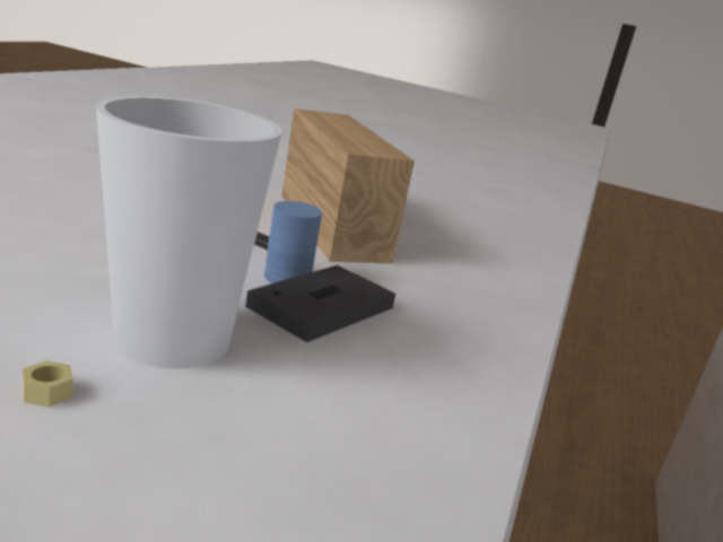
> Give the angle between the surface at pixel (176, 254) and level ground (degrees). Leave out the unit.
84
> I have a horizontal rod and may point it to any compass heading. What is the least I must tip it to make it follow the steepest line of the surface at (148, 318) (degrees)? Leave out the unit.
84
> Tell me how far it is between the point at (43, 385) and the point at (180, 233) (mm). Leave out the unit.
71
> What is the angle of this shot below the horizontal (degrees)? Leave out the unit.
22
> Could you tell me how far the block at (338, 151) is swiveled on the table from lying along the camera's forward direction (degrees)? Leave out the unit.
24
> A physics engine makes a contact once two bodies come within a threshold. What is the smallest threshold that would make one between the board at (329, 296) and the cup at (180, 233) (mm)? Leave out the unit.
24
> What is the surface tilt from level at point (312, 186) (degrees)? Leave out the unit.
90
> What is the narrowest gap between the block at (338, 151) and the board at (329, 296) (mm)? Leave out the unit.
26
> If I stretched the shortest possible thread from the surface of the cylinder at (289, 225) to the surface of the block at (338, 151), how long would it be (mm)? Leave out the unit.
29
